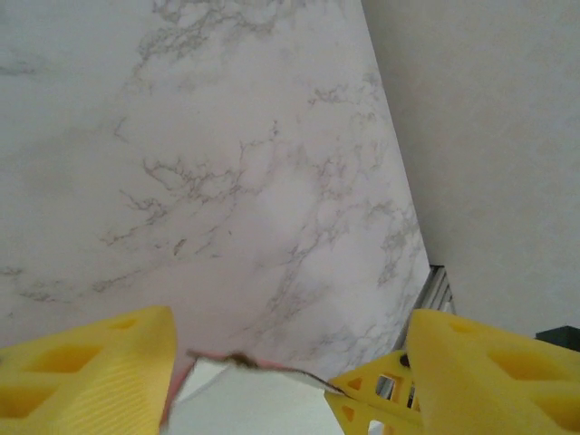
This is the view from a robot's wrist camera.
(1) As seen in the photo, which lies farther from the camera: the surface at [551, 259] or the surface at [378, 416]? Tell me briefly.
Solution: Farther: the surface at [551, 259]
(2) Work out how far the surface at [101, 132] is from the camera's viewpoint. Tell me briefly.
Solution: Depth: 0.220m.
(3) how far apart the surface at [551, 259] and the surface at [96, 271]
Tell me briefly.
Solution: approx 0.669m
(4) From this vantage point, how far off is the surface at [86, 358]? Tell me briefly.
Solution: It's roughly 0.071m from the lens.
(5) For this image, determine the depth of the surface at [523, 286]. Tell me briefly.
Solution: 0.637m.
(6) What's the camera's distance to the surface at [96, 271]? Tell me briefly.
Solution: 0.213m or so.
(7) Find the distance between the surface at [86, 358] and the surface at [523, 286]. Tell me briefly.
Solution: Close to 0.740m.
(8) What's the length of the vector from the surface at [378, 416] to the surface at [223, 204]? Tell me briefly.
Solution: Close to 0.196m.
